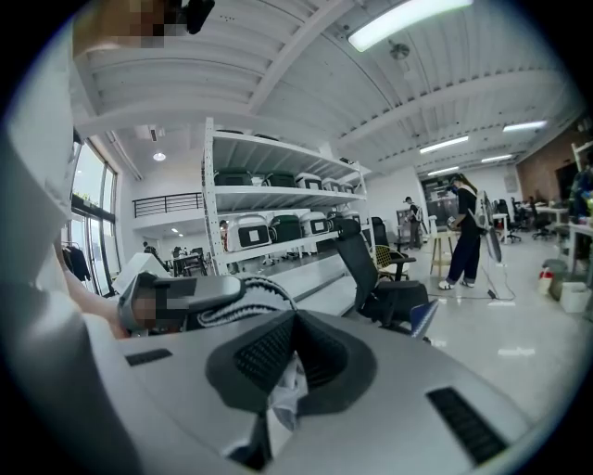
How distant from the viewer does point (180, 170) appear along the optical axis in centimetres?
445.9

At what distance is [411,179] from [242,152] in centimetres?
530.8

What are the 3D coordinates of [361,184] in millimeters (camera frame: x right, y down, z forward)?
(973, -815, 1935)

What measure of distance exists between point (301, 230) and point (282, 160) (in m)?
0.760

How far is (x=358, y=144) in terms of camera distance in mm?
2733

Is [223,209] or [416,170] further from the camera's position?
[416,170]

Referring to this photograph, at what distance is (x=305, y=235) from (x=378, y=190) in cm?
480.0

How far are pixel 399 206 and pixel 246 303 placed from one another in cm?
566.4

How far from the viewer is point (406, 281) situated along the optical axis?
70.8 centimetres

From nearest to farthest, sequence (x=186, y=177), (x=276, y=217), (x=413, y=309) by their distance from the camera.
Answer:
(x=413, y=309)
(x=276, y=217)
(x=186, y=177)

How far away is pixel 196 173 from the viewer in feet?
16.131

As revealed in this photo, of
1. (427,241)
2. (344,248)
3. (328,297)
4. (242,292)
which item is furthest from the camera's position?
(427,241)

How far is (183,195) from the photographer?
16.453 feet

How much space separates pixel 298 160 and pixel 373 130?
1928mm

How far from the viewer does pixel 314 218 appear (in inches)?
55.80

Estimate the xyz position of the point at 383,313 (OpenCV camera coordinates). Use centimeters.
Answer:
(62.0, 54.4, 85.2)

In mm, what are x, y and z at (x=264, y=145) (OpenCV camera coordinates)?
(-276, -777, 1031)

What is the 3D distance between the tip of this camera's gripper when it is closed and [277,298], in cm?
2.9

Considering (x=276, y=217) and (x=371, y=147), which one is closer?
(x=276, y=217)

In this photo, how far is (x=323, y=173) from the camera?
72.78 inches

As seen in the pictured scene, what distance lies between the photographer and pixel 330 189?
159.5cm

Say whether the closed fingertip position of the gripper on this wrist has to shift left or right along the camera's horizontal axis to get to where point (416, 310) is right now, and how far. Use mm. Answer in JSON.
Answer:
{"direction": "right", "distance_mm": 495}

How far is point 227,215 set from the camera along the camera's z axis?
1.334 meters

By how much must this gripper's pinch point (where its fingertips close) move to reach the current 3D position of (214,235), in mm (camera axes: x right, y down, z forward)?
(-468, -69, 627)

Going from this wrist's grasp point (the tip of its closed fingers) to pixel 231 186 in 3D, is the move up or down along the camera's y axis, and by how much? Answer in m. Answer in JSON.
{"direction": "up", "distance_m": 0.387}

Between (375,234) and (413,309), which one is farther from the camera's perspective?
(375,234)

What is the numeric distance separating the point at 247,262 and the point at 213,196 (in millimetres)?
4304
